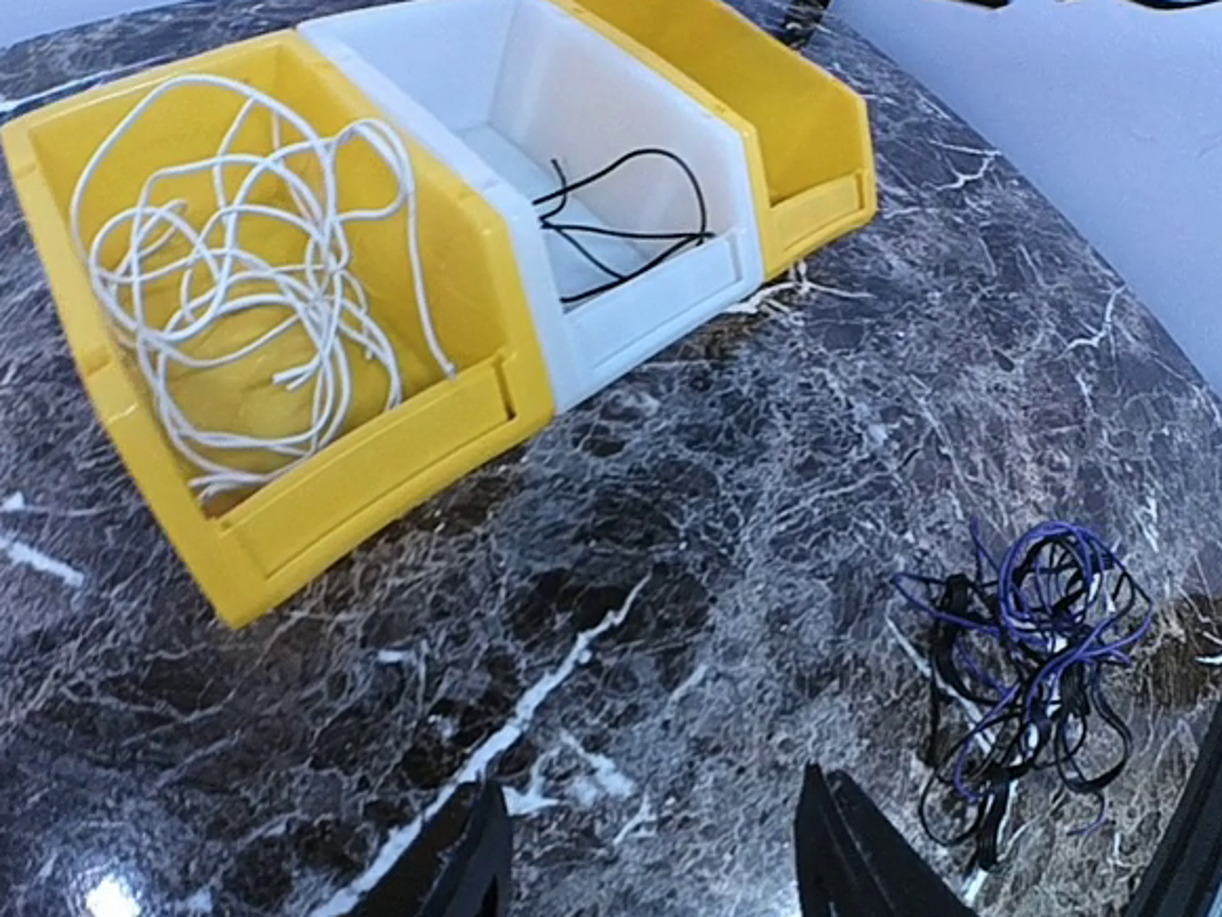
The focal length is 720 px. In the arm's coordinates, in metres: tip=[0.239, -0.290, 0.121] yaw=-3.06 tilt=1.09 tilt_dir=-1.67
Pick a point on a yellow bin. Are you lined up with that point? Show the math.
Yellow bin: at (798, 116)
Where the gripper would land, going straight down: (523, 850)
Offset right in the picture ~ 0.107 m
Offset up in the picture ~ 0.341 m
Picture right, in the arm's axes = (cos(yaw), sin(yaw)) = (cos(-3.06), sin(-3.06)) = (-0.997, -0.082)
Picture up, in the arm's axes = (-sin(yaw), cos(yaw)) = (0.082, -0.997)
Move = offset right * picture right + offset up * picture up = 0.107 * (-0.997, -0.082) + 0.341 * (0.082, -0.997) = (-0.079, -0.349) m
Target = tip + move = (0.239, -0.290) + (-0.079, -0.349) = (0.160, -0.639) m
Length of the move = sqrt((-0.079)**2 + (-0.349)**2) = 0.358 m
Lined up (within 0.02 m)? 0.358 >= 0.02, so no
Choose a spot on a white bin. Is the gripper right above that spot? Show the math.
White bin: at (510, 89)
Where the gripper would land, going straight down: (523, 850)
Offset right in the picture ~ -0.045 m
Offset up in the picture ~ 0.318 m
Picture right, in the arm's axes = (cos(yaw), sin(yaw)) = (cos(-3.06), sin(-3.06)) = (-0.997, -0.082)
Picture up, in the arm's axes = (-sin(yaw), cos(yaw)) = (0.082, -0.997)
Move = offset right * picture right + offset up * picture up = -0.045 * (-0.997, -0.082) + 0.318 * (0.082, -0.997) = (0.071, -0.313) m
Target = tip + move = (0.239, -0.290) + (0.071, -0.313) = (0.310, -0.603) m
Length of the move = sqrt(0.071**2 + (-0.313)**2) = 0.321 m
Lined up (within 0.02 m)? 0.321 >= 0.02, so no
